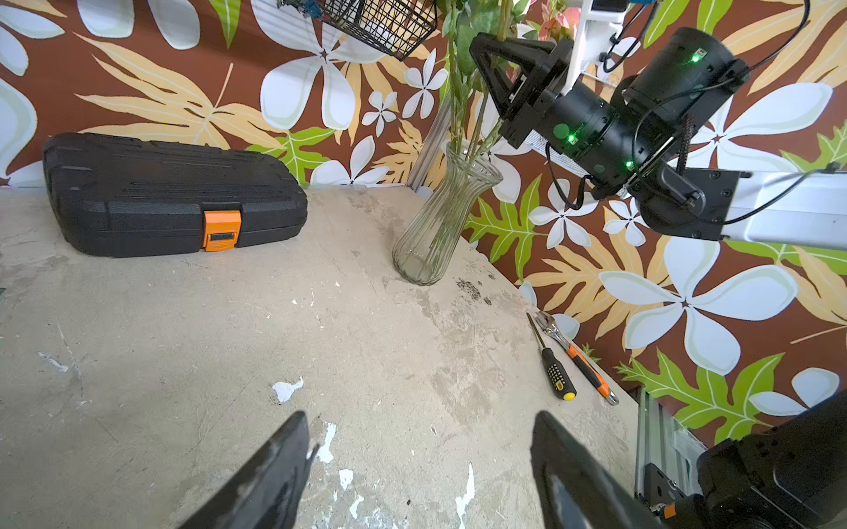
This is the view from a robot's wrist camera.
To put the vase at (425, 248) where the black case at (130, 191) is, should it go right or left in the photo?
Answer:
left
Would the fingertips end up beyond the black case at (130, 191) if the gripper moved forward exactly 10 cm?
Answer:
No
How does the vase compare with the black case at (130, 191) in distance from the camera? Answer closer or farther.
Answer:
farther
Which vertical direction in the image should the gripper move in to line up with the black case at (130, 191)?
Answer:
up
